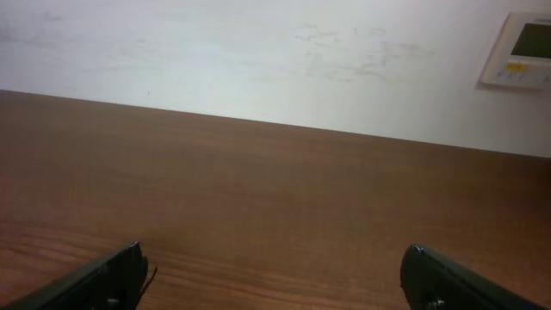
Distance of the scuffed white wall seen at (258,52) from the lens in metres?
Answer: 0.560m
Compute the depth of the pale panel seen at (519,50) in camera coordinates. Give it in metres.
Answer: 0.502m
Which of point (441,256) and point (515,264) is at the front, depth-wise?
Answer: point (441,256)
Point (238,28) vs point (519,243): how much deeper into the scene is the first in metres?
Answer: 0.181m
